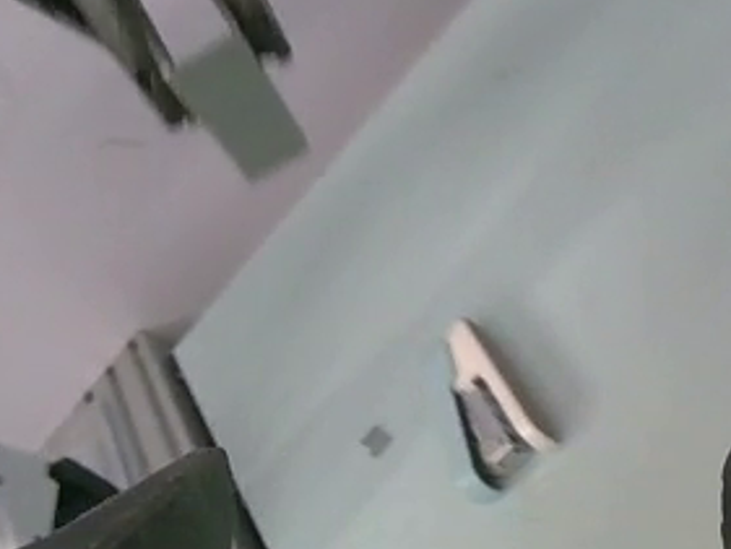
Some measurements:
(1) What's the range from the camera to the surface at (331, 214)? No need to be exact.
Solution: 31 in
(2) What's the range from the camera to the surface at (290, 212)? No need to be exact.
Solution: 35 in
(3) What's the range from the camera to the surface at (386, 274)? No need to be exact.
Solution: 27 in
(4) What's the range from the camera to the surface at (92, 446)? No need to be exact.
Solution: 34 in
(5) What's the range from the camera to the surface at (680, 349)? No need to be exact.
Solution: 19 in
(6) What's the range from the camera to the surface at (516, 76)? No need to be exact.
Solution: 28 in
